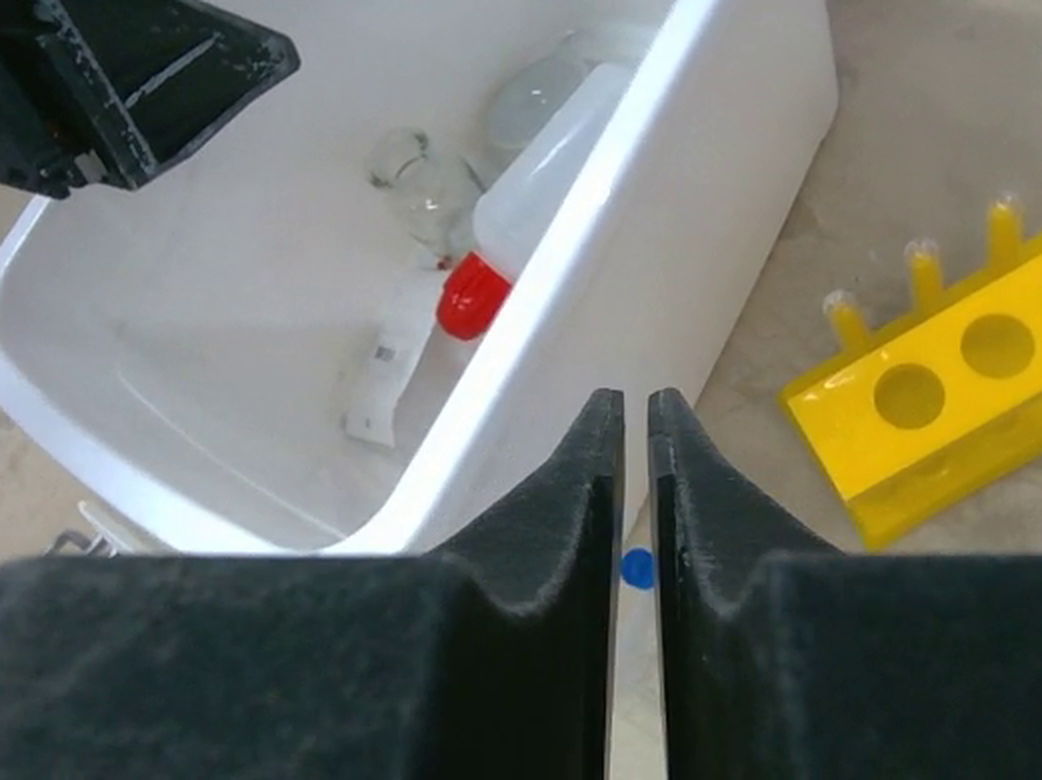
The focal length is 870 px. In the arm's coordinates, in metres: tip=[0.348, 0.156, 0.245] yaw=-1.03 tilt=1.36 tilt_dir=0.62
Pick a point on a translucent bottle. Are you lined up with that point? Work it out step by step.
Translucent bottle: at (431, 185)
Where the gripper would land if lowered vertically: (847, 586)
Gap right in the picture ≈ -0.179 m
Gap up in the picture ≈ 0.196 m
Picture right, in the arm's axes = (cos(yaw), sin(yaw)) = (cos(-1.03), sin(-1.03)) = (0.515, -0.857)
Picture up, in the arm's axes = (-sin(yaw), cos(yaw)) = (0.857, 0.515)
Move = gap right × picture right + gap up × picture up = -0.179 × (0.515, -0.857) + 0.196 × (0.857, 0.515) = (0.076, 0.254) m
Goal = tip + move = (0.348, 0.156) + (0.076, 0.254) = (0.424, 0.410) m
Distance to move = √(0.076² + 0.254²) = 0.265 m
Lined up (within 0.02 m)? 0.265 ≥ 0.02, so no
